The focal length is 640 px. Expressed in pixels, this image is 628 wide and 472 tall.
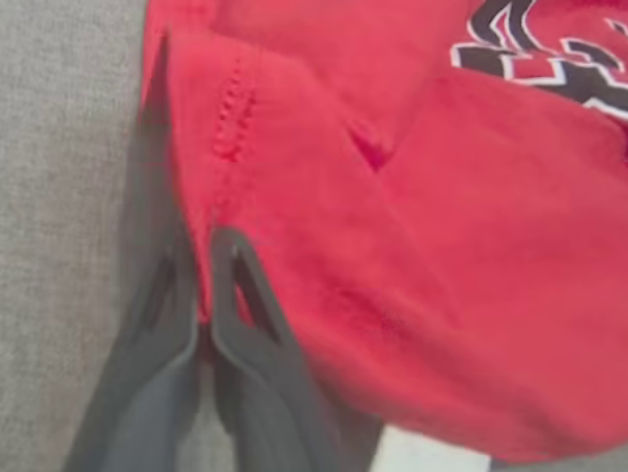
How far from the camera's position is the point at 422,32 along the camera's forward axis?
188mm

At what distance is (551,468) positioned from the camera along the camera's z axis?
0.516ft

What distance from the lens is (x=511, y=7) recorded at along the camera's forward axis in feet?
0.821

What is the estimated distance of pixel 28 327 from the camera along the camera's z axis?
11.4cm

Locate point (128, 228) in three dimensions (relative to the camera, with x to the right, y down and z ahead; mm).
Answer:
(-40, -2, 136)

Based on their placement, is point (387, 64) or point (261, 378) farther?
point (387, 64)

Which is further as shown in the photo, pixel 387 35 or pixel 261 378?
pixel 387 35

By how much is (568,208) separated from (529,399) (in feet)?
0.226

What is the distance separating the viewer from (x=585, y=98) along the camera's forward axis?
0.215m

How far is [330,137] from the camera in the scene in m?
0.125

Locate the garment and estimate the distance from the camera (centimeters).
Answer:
(488,266), 17.0 centimeters

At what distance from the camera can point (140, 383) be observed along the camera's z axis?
7.2 centimetres

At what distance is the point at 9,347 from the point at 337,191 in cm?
6.8

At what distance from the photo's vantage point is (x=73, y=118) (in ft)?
0.471

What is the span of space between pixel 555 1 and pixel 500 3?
4.5 centimetres

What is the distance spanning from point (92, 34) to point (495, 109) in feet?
0.395

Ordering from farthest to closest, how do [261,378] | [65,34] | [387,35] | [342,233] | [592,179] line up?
[592,179]
[387,35]
[65,34]
[342,233]
[261,378]

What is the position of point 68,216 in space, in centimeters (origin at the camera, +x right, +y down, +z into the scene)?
(-5.2, -0.4, 13.0)
